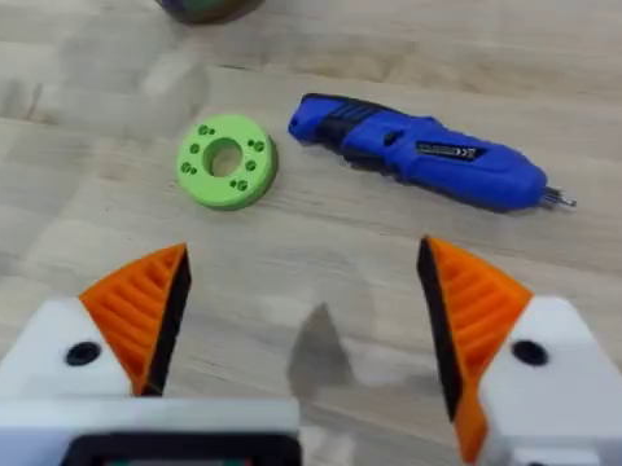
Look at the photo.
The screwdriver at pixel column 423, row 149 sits 14.2 inches from the camera.
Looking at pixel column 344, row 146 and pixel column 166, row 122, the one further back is pixel column 166, row 122.
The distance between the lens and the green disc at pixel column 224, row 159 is 17.1 inches.
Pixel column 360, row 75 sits 17.1 inches from the camera.
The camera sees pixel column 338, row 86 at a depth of 17.1 inches.
